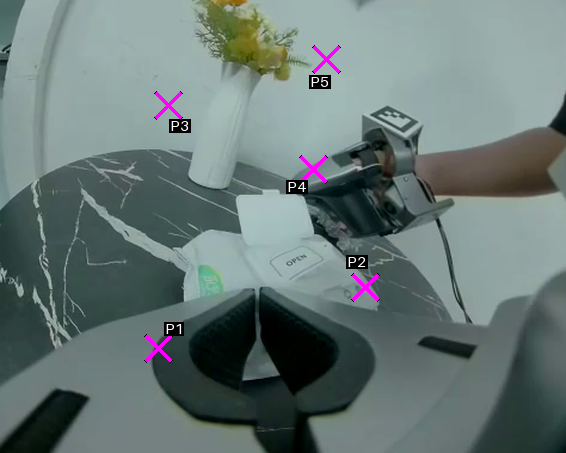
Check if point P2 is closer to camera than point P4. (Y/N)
Y
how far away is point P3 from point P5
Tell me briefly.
roughly 64.7 centimetres
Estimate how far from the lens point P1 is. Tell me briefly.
The camera is 4.0 centimetres from point P1.
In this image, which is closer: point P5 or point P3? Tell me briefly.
The closer one is point P3.
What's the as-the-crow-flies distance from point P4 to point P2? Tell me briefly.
13.9 centimetres
